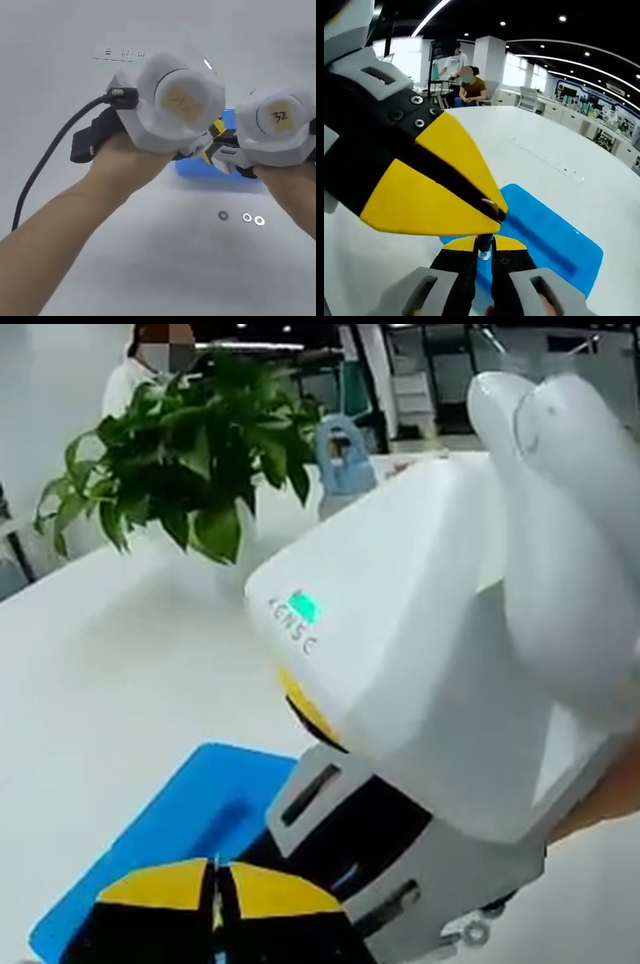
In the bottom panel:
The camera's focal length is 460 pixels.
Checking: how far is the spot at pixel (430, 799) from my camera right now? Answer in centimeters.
Approximately 6.7 cm.
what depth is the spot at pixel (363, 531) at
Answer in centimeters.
I'd estimate 7.6 cm.
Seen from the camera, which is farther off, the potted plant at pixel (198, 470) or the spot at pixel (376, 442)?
The spot at pixel (376, 442), I'd say.
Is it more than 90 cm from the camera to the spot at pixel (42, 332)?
Yes.
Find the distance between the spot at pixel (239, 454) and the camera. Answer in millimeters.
Somewhere near 510 mm.
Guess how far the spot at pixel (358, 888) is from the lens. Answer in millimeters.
I'd estimate 121 mm.
